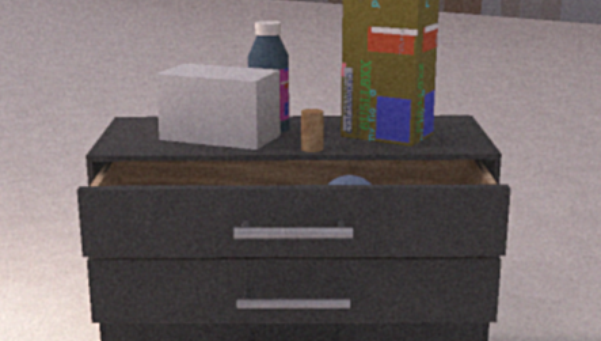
In the real scene, the box at <388, 64> and pixel <417, 284> are separated by 24.8 cm, point to point.
In the real scene, pixel <407, 48> and pixel <369, 129> are separated by 10.7 cm, point to point.
The box at <388, 64> has a depth from the camera of 105.8 cm.
